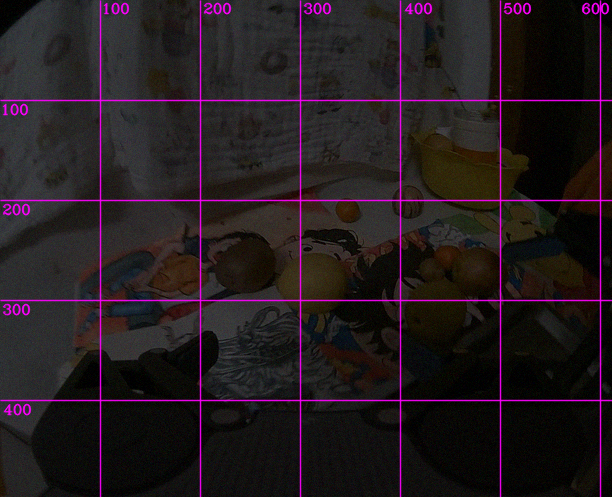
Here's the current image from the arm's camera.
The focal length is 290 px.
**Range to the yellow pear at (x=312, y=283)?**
24 cm

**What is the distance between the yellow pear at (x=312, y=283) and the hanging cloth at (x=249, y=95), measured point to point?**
23 cm

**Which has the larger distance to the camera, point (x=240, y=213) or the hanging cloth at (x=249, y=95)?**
point (x=240, y=213)

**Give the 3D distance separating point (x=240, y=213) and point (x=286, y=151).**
11 cm

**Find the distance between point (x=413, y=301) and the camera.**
22 cm

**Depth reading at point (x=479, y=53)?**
38 cm

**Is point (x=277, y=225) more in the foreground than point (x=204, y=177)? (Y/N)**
N

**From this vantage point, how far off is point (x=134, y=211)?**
32 cm

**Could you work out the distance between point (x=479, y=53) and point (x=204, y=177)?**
59 cm

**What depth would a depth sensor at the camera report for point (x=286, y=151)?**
35 cm

